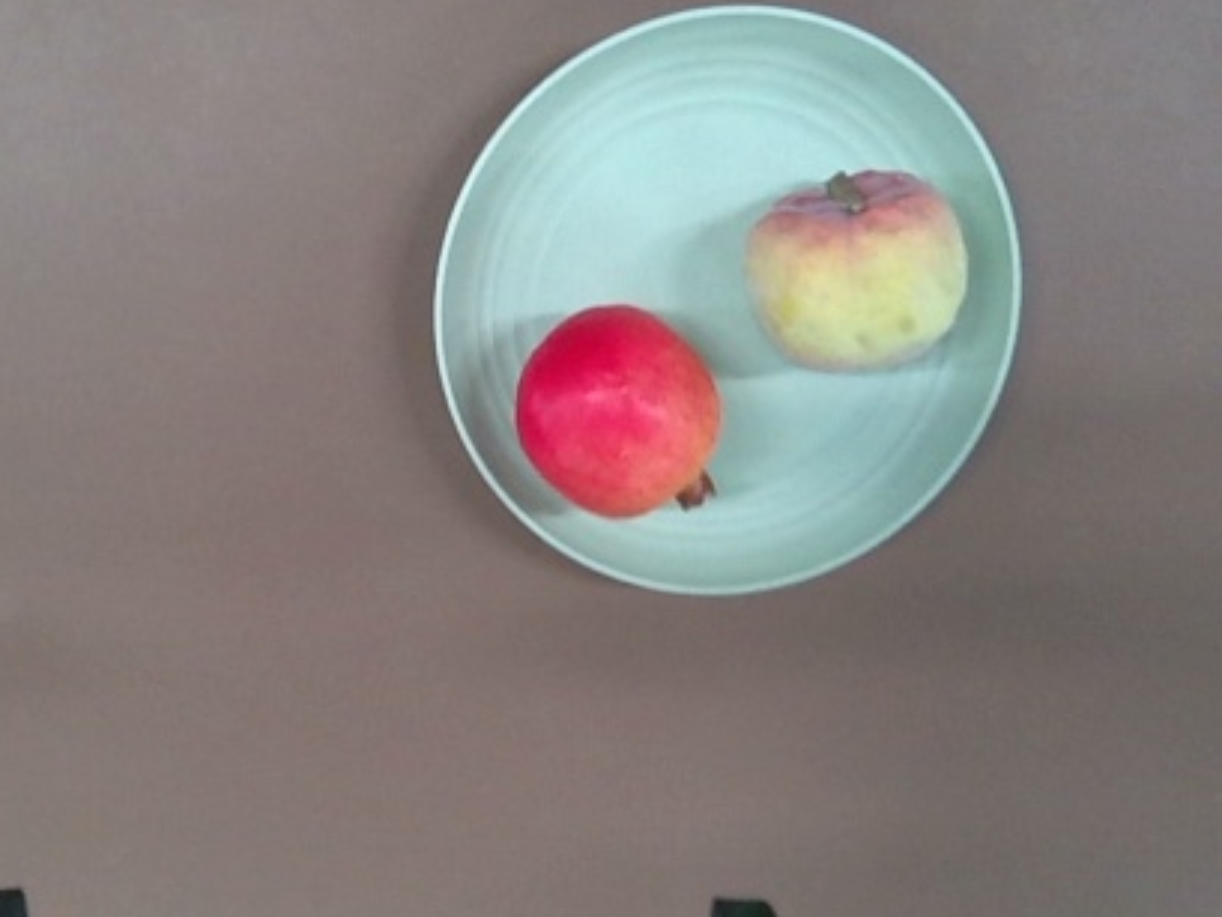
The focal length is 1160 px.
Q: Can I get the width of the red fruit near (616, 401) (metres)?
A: 0.074 m
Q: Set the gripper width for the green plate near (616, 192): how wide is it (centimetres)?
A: 22.8 cm
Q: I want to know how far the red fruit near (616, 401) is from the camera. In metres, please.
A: 0.413 m
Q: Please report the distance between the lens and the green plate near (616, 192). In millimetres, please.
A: 460 mm
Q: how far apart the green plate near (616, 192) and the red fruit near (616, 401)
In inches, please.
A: 3.9 in
